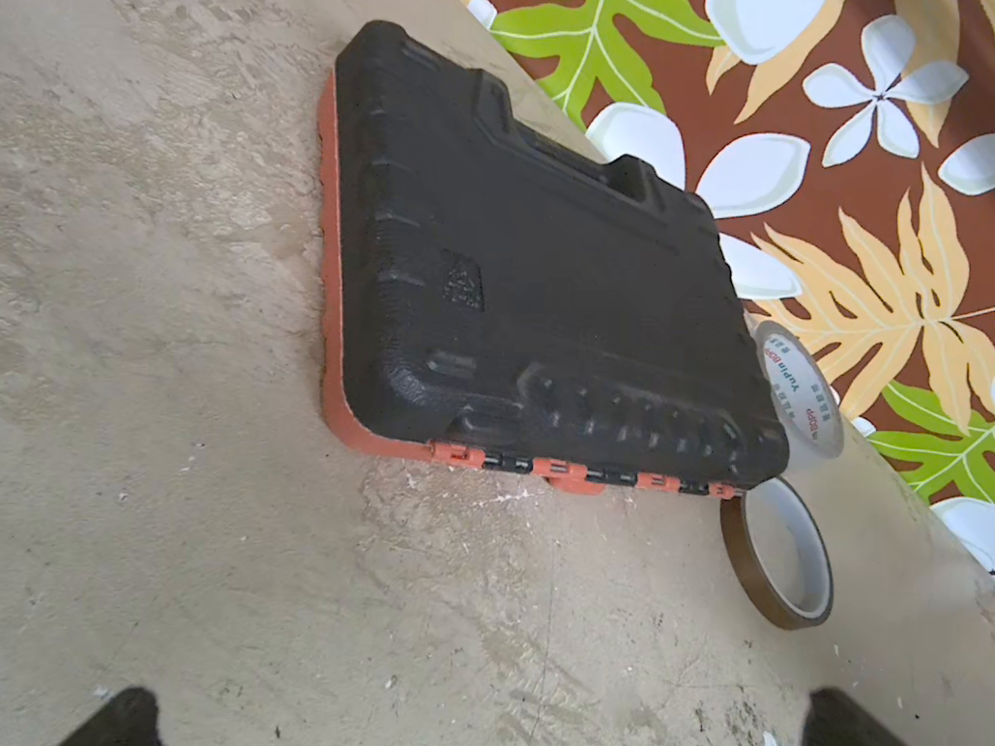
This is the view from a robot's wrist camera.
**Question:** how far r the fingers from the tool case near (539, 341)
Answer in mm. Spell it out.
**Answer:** one hundred ninety millimetres

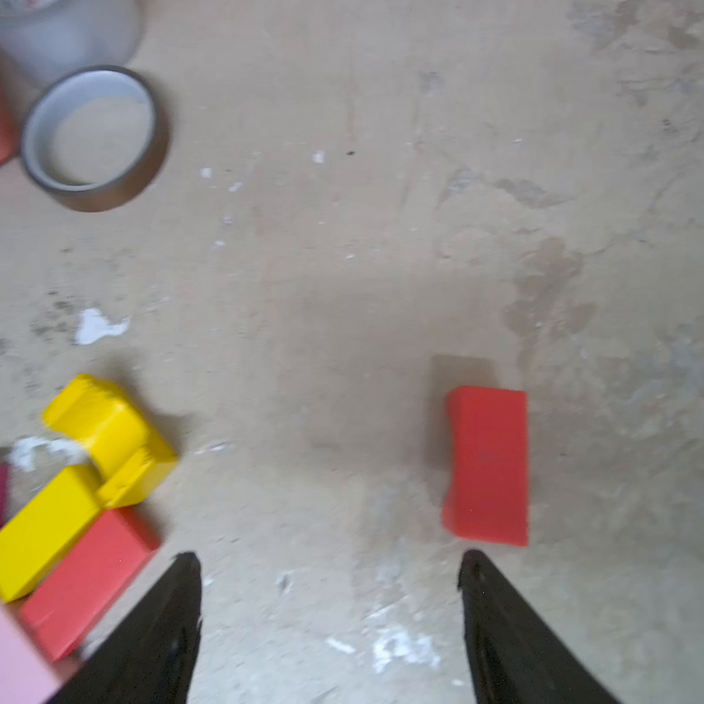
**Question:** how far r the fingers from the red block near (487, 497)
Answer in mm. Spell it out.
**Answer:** ninety-nine millimetres

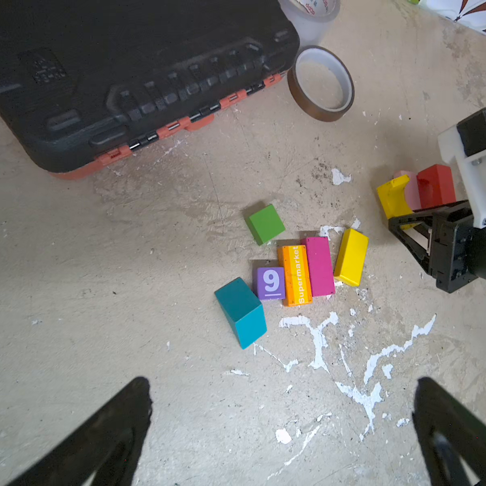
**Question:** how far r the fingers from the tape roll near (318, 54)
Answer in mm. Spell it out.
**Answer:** three hundred eighty-eight millimetres

